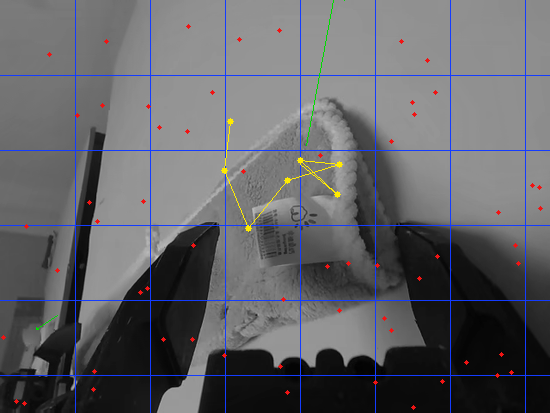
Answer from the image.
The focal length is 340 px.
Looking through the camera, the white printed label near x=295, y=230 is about 10.7 centimetres away.
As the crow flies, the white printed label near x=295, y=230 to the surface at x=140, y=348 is 5.4 centimetres.
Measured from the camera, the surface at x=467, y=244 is 9.7 centimetres away.
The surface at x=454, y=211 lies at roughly 10.1 centimetres from the camera.
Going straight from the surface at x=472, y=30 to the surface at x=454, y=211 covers 5.6 centimetres.
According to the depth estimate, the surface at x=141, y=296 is 8.4 centimetres from the camera.
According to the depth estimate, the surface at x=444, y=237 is 9.9 centimetres from the camera.
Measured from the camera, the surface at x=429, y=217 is 10.7 centimetres away.
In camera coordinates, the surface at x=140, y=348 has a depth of 7.4 centimetres.
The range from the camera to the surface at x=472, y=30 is 10.4 centimetres.
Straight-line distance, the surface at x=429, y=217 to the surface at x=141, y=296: 8.7 centimetres.
